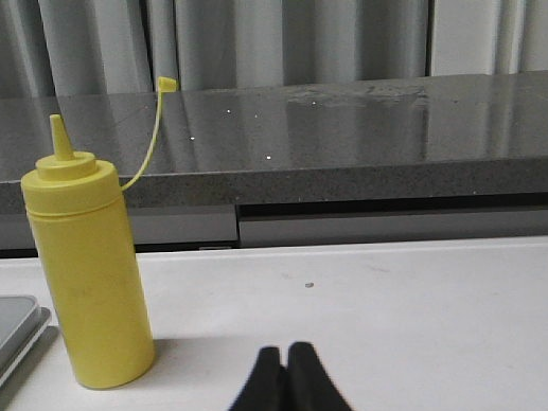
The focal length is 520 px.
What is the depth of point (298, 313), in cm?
48.1
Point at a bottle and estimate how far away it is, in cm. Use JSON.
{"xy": [77, 216], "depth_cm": 33.8}
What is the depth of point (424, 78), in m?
1.08
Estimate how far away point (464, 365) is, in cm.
39.9
